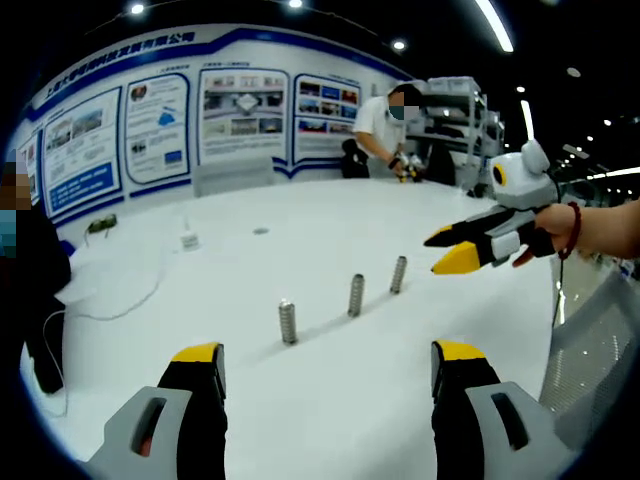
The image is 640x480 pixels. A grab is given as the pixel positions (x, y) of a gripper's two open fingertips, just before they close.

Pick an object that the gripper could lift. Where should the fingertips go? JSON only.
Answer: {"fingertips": [[277, 346], [297, 307]]}

